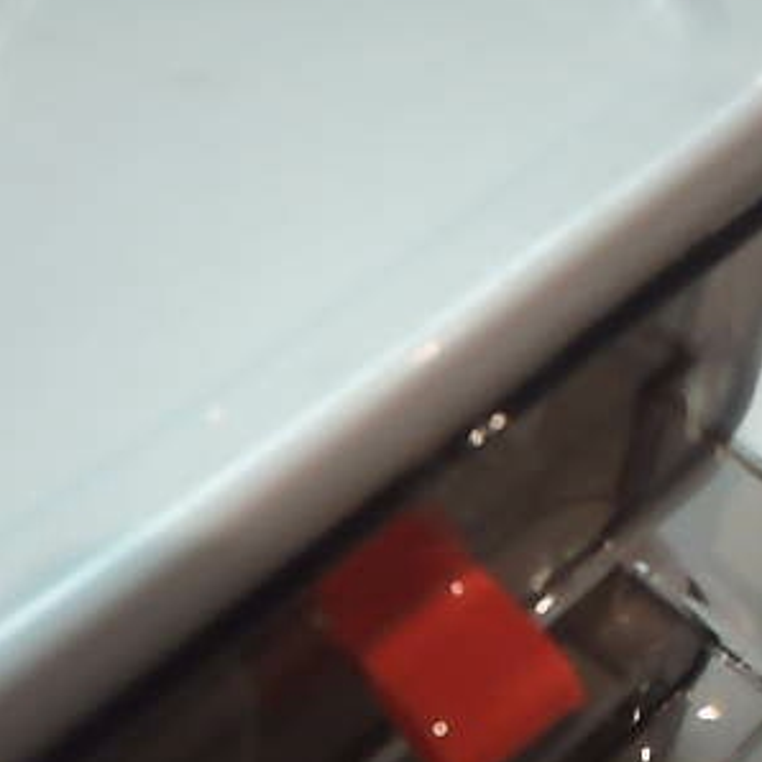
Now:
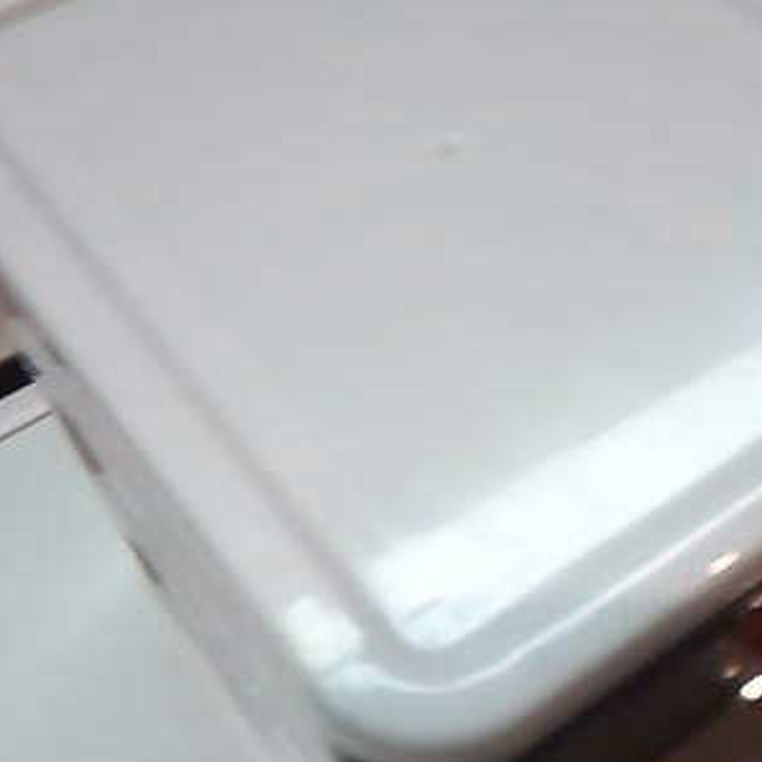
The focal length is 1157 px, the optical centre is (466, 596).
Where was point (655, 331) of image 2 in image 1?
[113, 192]
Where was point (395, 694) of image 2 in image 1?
out of view
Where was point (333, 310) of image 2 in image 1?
out of view
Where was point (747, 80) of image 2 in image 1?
out of view
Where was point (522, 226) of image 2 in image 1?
out of view
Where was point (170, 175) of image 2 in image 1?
out of view
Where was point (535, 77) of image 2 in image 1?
out of view
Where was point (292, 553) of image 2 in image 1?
out of view
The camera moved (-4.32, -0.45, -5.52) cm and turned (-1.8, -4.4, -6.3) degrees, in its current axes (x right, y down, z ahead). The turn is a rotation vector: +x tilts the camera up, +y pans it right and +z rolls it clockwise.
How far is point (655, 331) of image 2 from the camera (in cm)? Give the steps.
In image 1: (113, 192)
Lens distortion: small
Corrected for the turn = (113, 192) rotated by (1.8, 4.4, 6.3) degrees = (252, 127)
Shift in x = 252 − 655 = -403 px
Pixels from centre = 252 − 466 = -214 px
Depth = (focal length × move right − pixels from centre × move ahead) ÷ shift = (1157 × (-4.32) − (-214) × (-5.52)) ÷ (-403) = (-4998.24 − 1181.28) ÷ (-403) = -6179.52 ÷ (-403) = 15.3 cm
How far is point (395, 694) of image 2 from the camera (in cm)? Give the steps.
In image 1: out of view, so can't triangulate
Depth ≈ 12.8 cm
